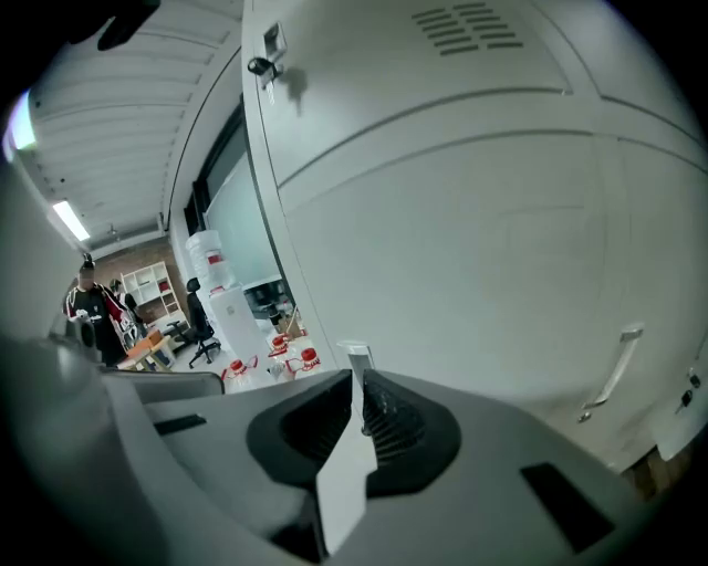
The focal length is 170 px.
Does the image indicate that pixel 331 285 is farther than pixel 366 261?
Yes

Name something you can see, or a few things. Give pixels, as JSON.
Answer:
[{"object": "slim handle", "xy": [616, 370]}]

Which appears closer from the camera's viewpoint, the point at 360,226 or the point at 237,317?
the point at 360,226

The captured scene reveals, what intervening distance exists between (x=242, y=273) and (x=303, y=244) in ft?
6.68

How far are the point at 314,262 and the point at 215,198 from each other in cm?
247.7

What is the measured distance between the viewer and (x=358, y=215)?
0.12 metres

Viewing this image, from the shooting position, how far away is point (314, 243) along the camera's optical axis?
0.476 ft

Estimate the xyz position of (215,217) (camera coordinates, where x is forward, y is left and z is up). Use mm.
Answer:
(1671, 1838, 912)

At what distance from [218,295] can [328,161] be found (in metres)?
1.30

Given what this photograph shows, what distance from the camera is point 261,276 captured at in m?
1.53

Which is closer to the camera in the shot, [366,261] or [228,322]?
[366,261]

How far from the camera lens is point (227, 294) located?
3.366 feet

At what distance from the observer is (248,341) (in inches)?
43.50

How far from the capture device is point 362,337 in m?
0.16

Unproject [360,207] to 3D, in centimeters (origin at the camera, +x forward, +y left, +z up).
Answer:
(11.5, -0.2, 5.9)

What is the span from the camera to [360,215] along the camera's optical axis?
0.385ft

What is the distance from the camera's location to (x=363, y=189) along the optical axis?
10.9 cm

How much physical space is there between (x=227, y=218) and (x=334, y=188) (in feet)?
7.01
